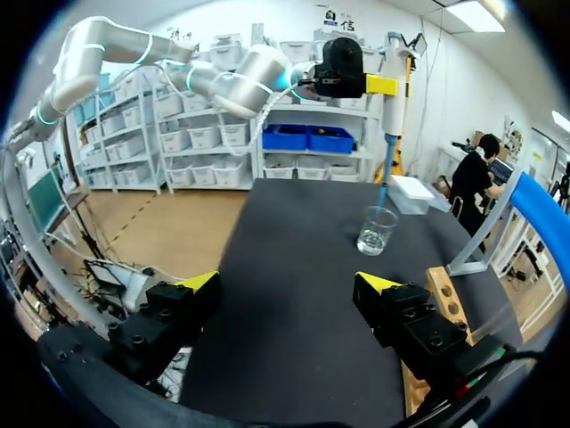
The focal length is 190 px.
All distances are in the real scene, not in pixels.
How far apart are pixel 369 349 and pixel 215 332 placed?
0.726ft

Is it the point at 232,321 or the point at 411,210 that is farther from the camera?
the point at 411,210

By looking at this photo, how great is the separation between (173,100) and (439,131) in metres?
3.299

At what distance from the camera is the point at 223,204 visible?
6.133 ft

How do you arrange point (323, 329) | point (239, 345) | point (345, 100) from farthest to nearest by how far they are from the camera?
point (345, 100) → point (323, 329) → point (239, 345)

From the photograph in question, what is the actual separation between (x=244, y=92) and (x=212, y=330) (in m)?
0.449

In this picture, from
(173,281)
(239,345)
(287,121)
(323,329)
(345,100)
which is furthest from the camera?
(287,121)

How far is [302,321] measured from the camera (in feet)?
0.783

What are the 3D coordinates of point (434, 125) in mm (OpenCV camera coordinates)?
(1975, -1124, 1795)

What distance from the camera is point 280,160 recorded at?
6.803 feet

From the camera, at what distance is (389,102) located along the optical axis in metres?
0.187

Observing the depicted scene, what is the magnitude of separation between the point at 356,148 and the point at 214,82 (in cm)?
168.3

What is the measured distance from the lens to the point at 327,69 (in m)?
0.239

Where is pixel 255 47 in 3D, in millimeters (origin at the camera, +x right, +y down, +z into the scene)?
(-78, -372, 313)

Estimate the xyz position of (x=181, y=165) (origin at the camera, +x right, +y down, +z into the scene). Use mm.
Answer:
(-1322, -525, 2003)

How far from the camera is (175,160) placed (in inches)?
81.26

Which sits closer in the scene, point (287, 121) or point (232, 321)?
point (232, 321)

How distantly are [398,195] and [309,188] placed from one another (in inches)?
10.90

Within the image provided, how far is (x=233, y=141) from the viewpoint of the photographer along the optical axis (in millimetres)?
1757

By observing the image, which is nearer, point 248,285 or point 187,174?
point 248,285

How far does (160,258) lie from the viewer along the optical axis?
1.219 meters

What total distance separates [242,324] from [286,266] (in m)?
0.133

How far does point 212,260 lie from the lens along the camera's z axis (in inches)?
49.89
